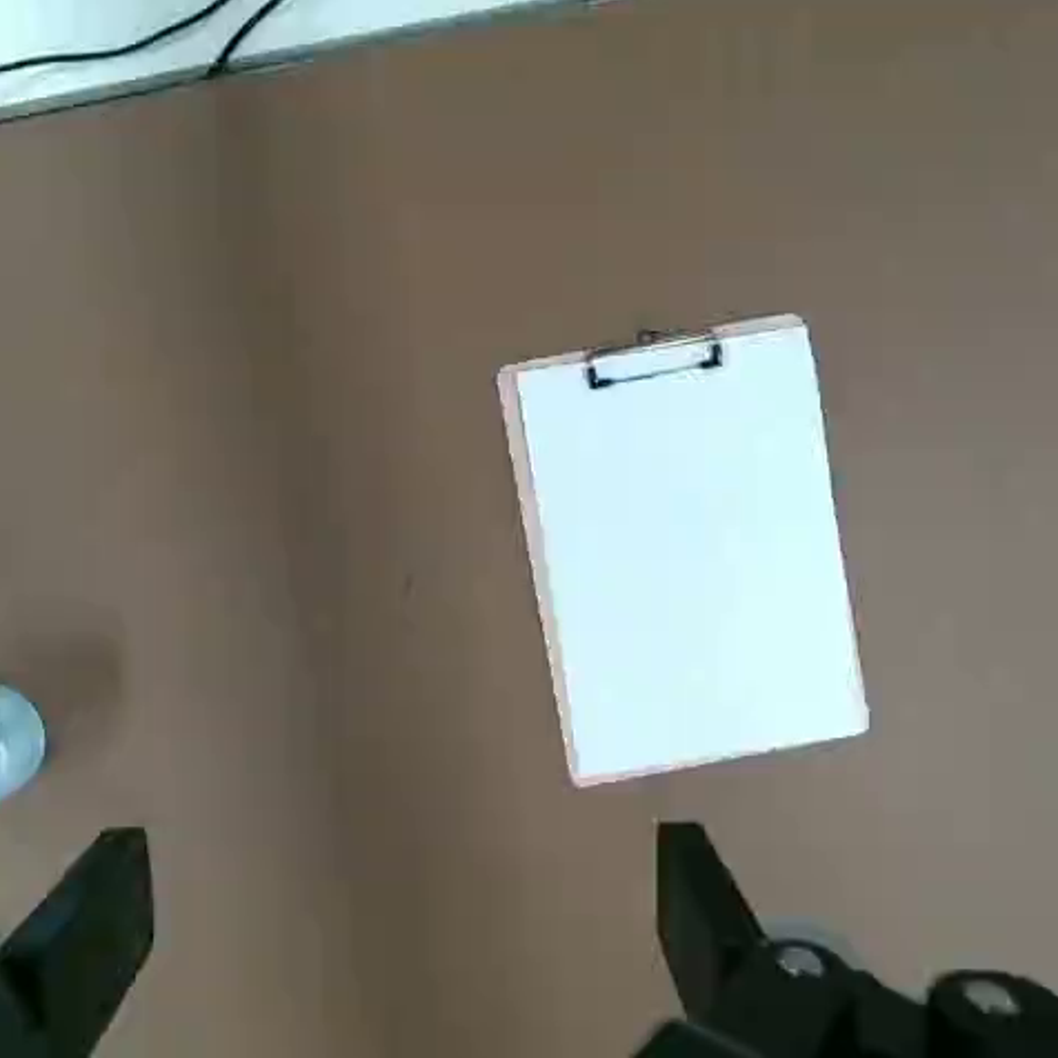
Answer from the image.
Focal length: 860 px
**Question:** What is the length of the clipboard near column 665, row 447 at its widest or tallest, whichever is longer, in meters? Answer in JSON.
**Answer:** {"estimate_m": 0.315}

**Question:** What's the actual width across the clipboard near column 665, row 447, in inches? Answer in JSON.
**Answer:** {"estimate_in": 8.7}

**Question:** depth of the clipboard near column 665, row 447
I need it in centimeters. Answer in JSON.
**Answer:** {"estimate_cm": 61.8}

